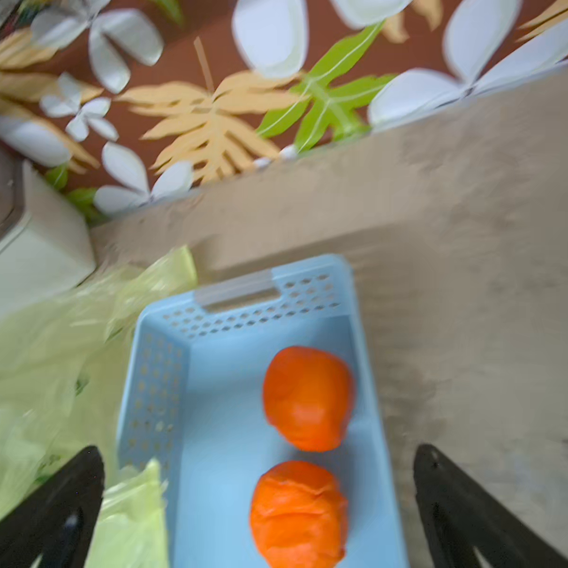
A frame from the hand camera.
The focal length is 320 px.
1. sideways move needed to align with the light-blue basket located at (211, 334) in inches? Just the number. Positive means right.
-2.0
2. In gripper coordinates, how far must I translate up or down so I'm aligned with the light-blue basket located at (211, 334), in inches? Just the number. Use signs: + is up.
-4.7
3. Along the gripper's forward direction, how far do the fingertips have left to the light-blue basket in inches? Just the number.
9.1
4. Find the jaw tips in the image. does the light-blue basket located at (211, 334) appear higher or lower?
higher
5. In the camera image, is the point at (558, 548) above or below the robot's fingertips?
below
